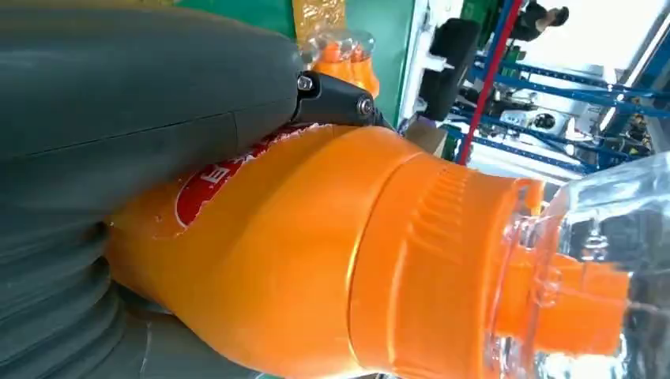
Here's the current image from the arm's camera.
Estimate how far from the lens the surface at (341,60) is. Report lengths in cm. 49.0
